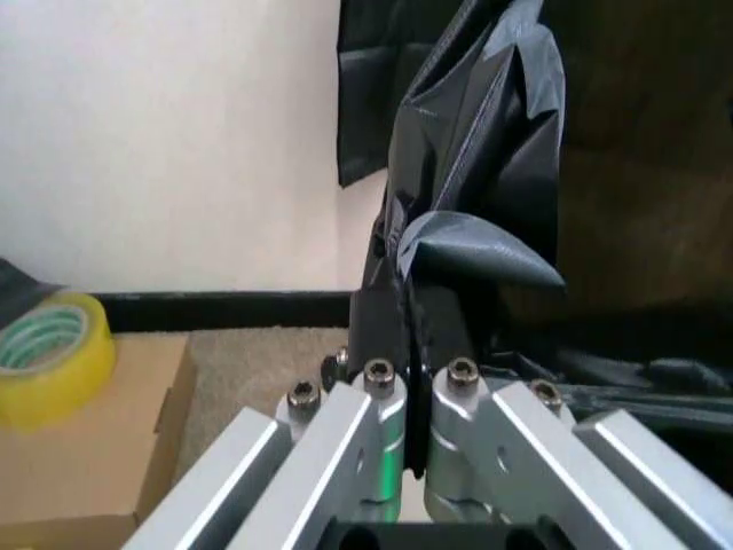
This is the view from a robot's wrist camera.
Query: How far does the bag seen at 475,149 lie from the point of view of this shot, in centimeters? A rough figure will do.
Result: About 13 centimeters.
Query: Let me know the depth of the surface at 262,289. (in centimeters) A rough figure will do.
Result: Around 58 centimeters.
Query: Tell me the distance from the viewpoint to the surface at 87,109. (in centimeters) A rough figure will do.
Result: Around 43 centimeters.
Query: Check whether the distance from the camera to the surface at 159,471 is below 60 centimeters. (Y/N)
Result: Y
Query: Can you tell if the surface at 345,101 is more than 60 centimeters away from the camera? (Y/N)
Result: N
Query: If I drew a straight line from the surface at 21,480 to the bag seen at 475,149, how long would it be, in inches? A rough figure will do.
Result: Roughly 18 inches.
